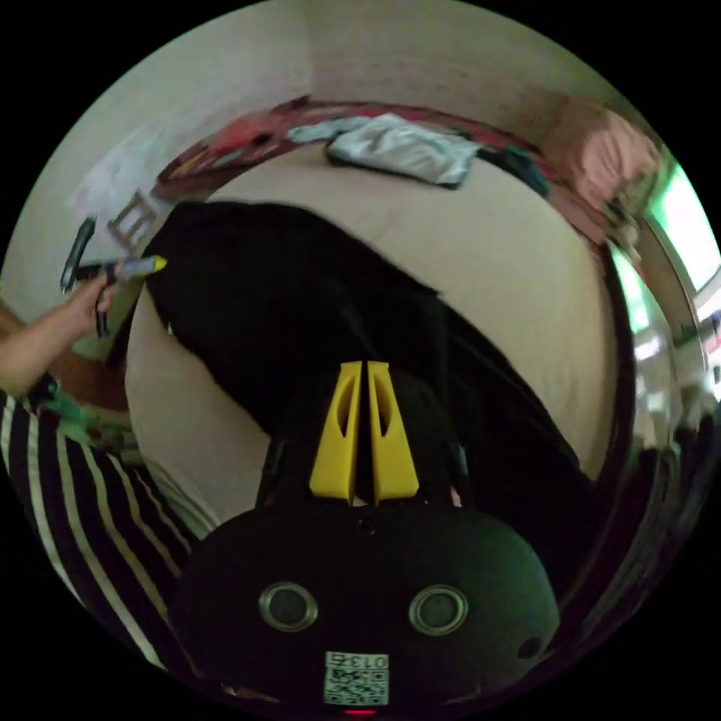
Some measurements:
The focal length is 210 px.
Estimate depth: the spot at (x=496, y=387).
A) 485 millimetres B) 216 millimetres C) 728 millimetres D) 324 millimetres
B)

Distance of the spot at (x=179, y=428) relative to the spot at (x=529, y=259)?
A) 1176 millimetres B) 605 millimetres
B)

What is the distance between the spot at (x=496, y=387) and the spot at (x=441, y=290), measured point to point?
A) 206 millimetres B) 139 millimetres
B)

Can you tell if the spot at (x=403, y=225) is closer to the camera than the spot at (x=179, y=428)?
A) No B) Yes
A)

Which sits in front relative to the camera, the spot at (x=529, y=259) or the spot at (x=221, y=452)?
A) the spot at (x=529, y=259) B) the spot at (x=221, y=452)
B)

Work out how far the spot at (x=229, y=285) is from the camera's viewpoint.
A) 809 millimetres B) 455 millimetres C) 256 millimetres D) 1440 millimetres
C)

